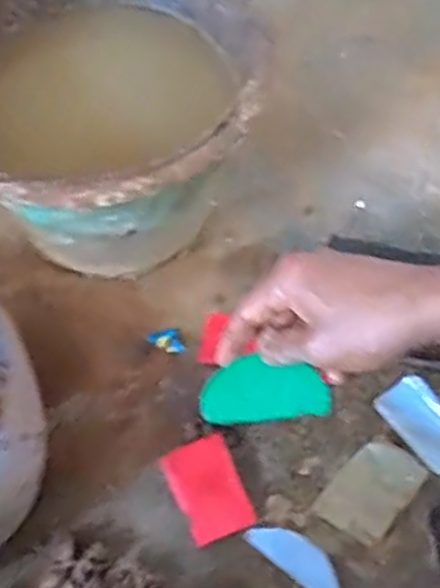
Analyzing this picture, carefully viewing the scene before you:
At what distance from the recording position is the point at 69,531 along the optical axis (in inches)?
21.36

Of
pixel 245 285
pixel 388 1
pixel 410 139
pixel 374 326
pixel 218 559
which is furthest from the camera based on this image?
pixel 388 1

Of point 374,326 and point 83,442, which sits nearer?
point 374,326

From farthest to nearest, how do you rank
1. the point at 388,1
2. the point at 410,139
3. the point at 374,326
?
the point at 388,1 → the point at 410,139 → the point at 374,326

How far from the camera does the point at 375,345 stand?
44.9 centimetres

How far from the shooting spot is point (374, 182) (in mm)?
742

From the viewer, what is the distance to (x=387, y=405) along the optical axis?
599 millimetres

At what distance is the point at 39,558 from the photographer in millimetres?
532

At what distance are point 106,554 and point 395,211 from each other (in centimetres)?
39.2

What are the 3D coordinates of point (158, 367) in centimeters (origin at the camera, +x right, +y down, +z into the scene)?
(-4.8, 5.7, 61.7)

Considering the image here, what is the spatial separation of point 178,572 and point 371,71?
0.532 m

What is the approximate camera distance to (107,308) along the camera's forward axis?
0.656m

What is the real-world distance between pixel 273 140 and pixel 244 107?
8.60 inches

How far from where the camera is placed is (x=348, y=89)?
80.6cm

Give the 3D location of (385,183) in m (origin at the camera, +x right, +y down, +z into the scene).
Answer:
(0.153, -0.101, 0.739)

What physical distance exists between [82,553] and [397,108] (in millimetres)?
518

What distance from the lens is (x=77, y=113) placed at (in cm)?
63.5

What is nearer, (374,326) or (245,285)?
(374,326)

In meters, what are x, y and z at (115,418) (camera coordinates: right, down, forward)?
(-0.079, 0.094, 0.590)

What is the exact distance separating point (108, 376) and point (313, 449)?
0.169 meters

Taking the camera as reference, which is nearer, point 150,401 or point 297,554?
point 297,554

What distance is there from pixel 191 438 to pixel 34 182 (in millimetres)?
216

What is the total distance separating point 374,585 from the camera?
531 mm
